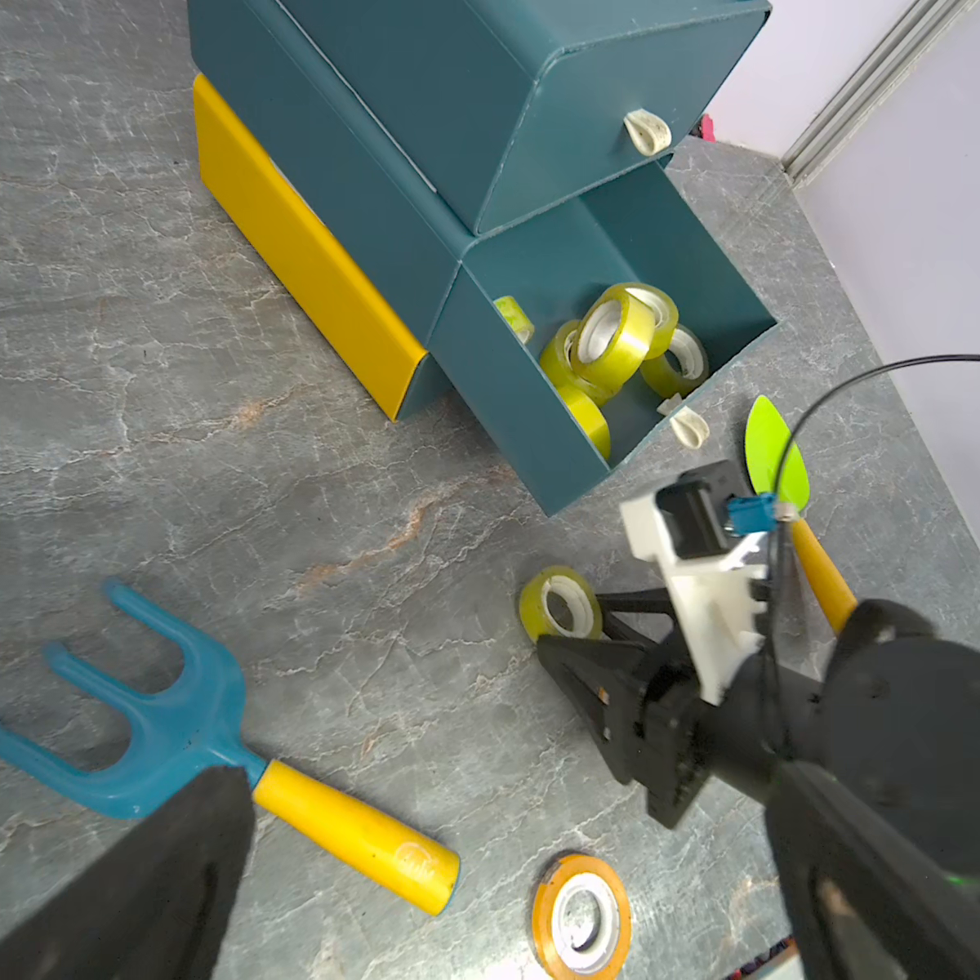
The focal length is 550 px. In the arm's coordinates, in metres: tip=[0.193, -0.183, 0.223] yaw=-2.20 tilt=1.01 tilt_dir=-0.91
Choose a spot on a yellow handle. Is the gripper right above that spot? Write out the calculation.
Yellow handle: at (356, 835)
Spot straight below the gripper: (328, 792)
Error right in the image ≈ 0.015 m
Error up in the image ≈ -0.017 m
Image right, in the arm's axes = (cos(yaw), sin(yaw)) = (cos(-2.20), sin(-2.20)) = (-0.589, -0.808)
Image up, in the arm's axes = (-sin(yaw), cos(yaw)) = (0.808, -0.589)
Move = error right · image right + error up · image up = 0.015 · (-0.589, -0.808) + (-0.017) · (0.808, -0.589) = (-0.023, -0.002) m
Target = tip + move = (0.193, -0.183) + (-0.023, -0.002) = (0.170, -0.185) m
Length of the move = √((-0.023)² + (-0.002)²) = 0.023 m
Lined up (within 0.02 m)? 0.023 ≥ 0.02, so no
